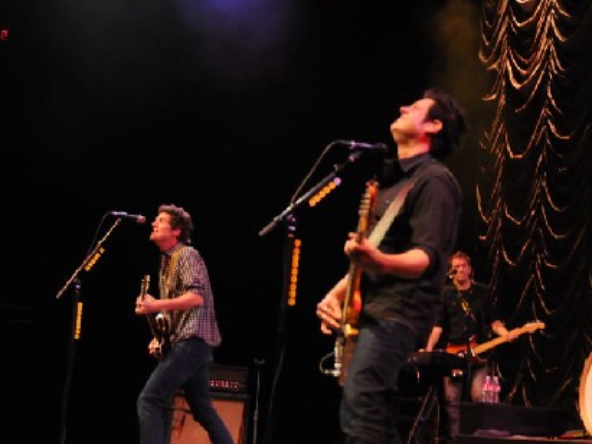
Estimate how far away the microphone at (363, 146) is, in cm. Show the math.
Edge pixels: (336, 141), (388, 146)
Physical size parallel to the image plane ≈ 23.3 cm
Size in pixels = √((388 − 336)² + (146 − 141)²) = 52 px
Focal length ≈ 970 px
Depth = focal length × physical size ÷ size in pixels = 970 × 23.3 ÷ 52 = 434.6 cm
